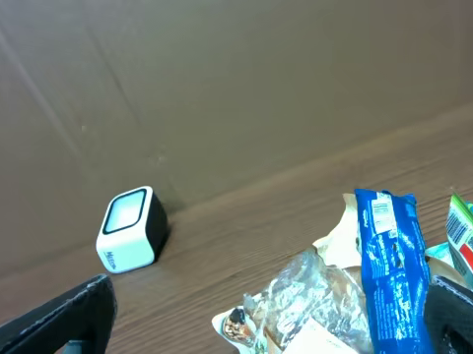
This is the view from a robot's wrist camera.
the blue packet at (395, 265) depth along approach from fingertips - 4.8 inches
required lateral move for the blue packet at (395, 265) - right
